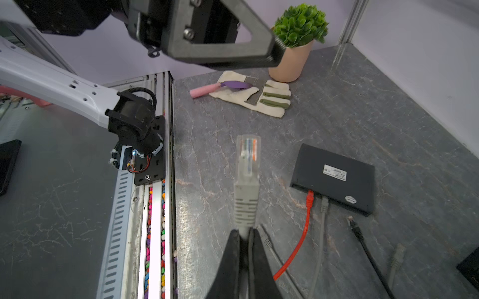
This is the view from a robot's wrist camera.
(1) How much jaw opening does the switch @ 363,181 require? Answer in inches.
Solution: About 4 in across.
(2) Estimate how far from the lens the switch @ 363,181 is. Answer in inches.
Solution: Around 14 in.
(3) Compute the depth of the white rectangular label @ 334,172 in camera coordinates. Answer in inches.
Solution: It's roughly 15 in from the lens.
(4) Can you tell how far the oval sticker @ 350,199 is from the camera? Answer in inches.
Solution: Around 13 in.
